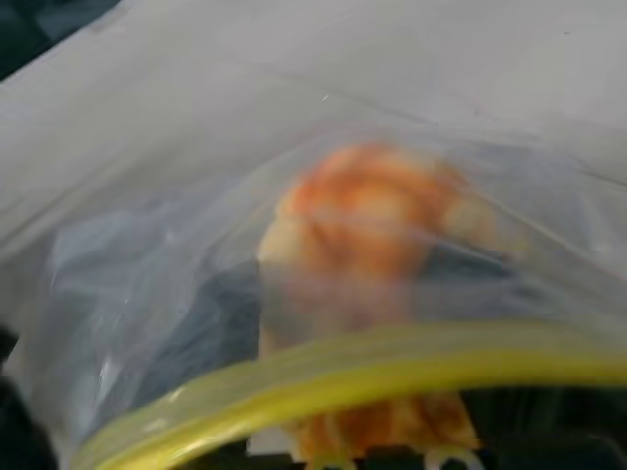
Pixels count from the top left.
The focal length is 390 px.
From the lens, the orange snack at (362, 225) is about 4.8 inches away.
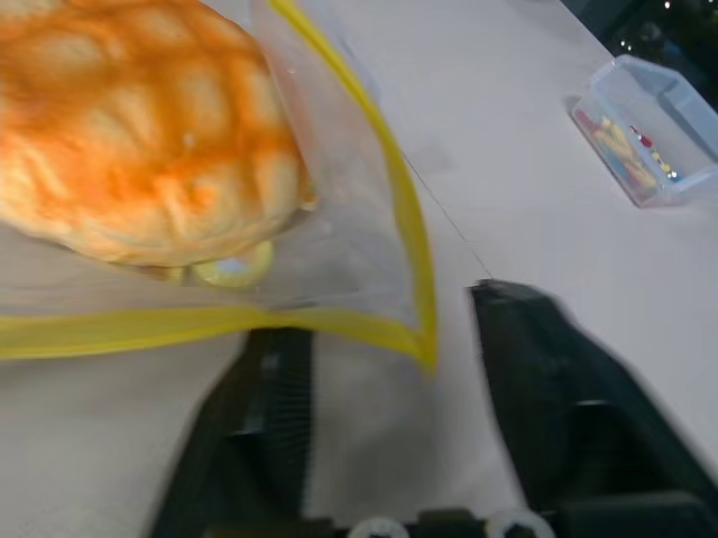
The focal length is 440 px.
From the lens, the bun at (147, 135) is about 3.7 inches away.
